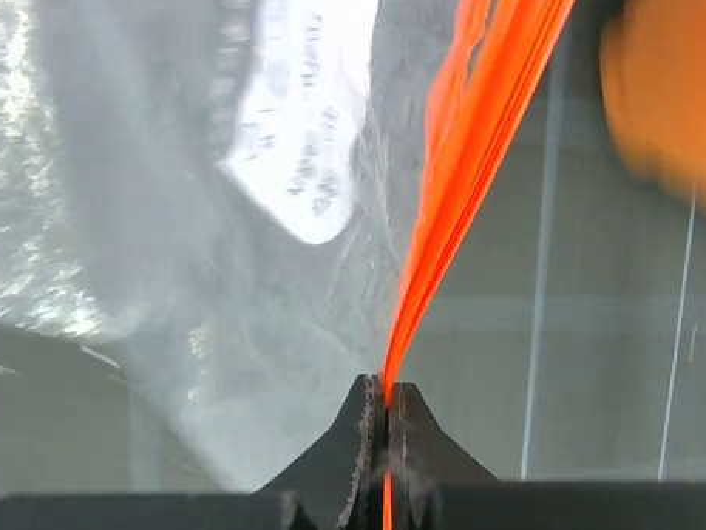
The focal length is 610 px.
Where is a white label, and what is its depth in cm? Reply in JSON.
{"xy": [303, 105], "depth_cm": 29.7}
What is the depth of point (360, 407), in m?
0.131
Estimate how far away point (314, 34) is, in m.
0.294
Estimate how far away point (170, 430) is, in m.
0.303
